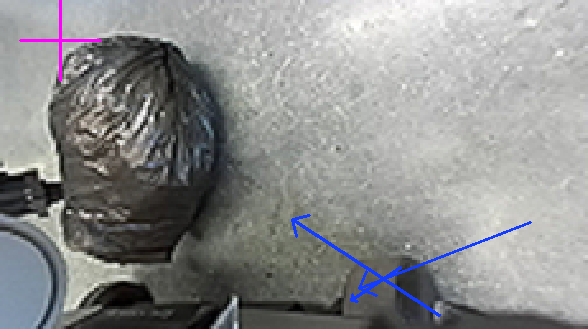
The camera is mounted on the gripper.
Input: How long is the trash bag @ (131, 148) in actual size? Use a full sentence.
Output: In the real world, the longest dimension of the trash bag @ (131, 148) is about 31.6 cm.
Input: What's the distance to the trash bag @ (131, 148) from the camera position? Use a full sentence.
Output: The camera sees the trash bag @ (131, 148) at a depth of 40.0 cm.
